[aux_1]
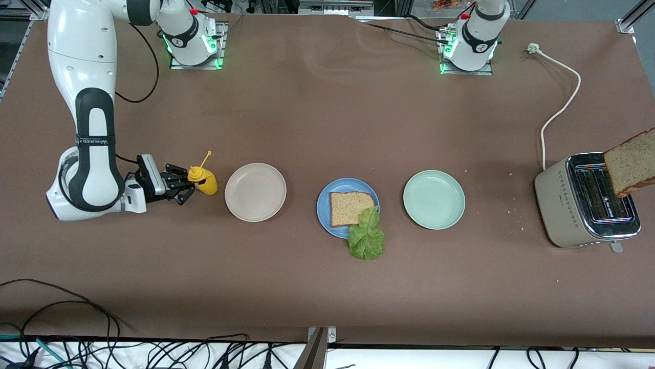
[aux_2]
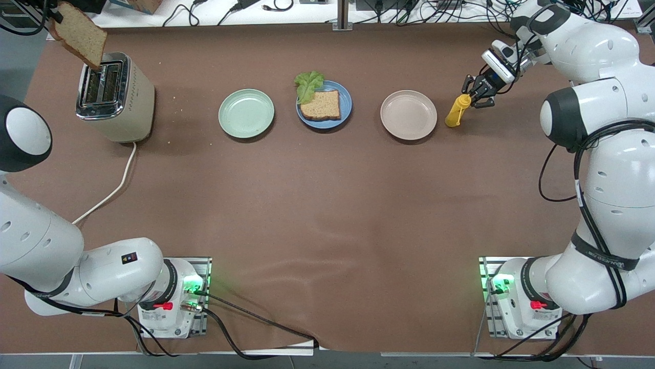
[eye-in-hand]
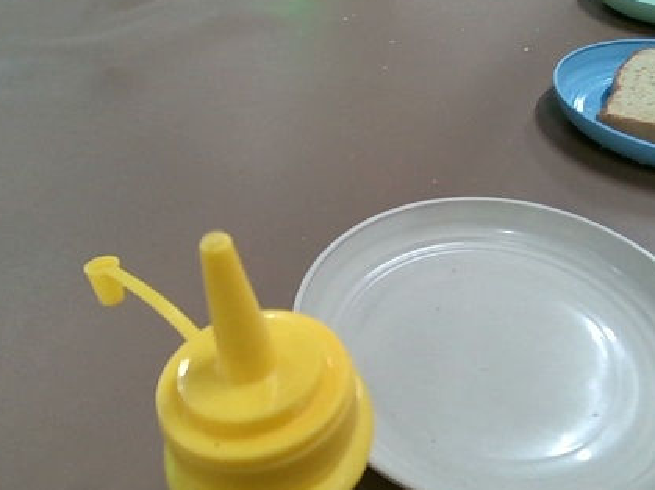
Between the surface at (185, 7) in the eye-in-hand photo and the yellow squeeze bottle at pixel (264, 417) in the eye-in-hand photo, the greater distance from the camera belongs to the surface at (185, 7) in the eye-in-hand photo.
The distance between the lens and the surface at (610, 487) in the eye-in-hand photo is 0.231 m.
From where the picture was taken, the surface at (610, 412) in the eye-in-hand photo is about 0.266 m away.
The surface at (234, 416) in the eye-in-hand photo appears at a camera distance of 0.107 m.
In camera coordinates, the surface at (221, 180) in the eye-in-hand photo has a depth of 0.424 m.
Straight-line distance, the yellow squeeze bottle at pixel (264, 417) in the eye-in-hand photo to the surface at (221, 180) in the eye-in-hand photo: 0.332 m.
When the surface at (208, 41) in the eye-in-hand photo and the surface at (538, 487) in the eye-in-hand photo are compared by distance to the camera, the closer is the surface at (538, 487) in the eye-in-hand photo.
